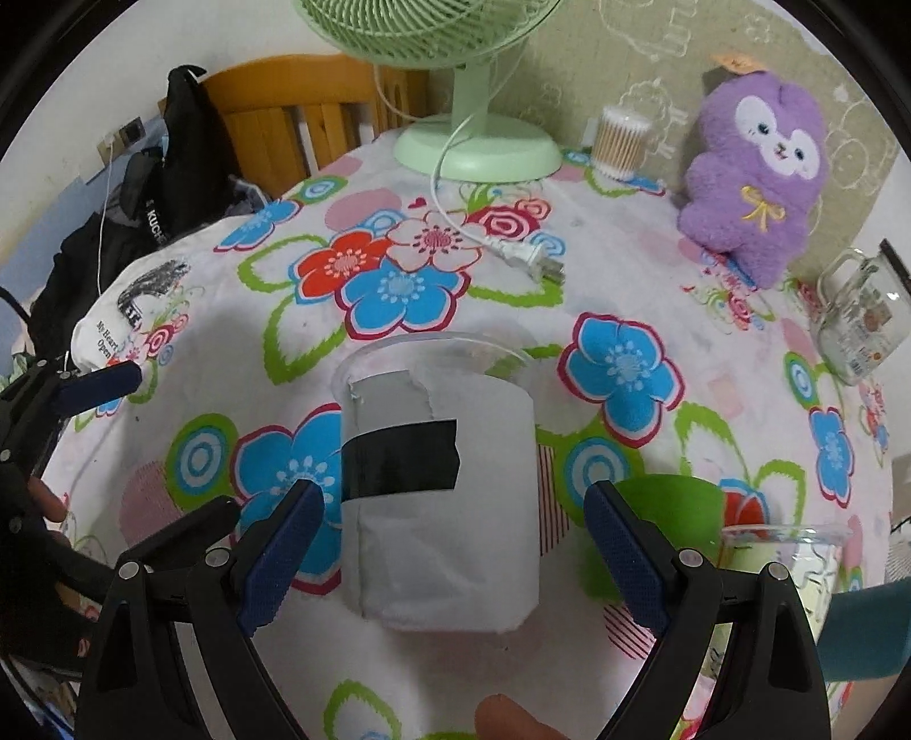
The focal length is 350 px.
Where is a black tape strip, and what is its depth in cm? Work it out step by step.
Pixel: (441, 484)
Endpoints: (395, 426), (403, 493)
Apparent size = √((403 − 395)² + (493 − 426)²) = 67 px
Physical size ≈ 1.7 cm
Depth = focal length × physical size / apparent size = 350 × 1.7 / 67 = 8.9 cm
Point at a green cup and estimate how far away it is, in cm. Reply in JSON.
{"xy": [672, 498], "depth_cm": 9.9}
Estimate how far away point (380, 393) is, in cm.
9.5
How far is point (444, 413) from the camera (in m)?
0.088
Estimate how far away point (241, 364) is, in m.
0.177
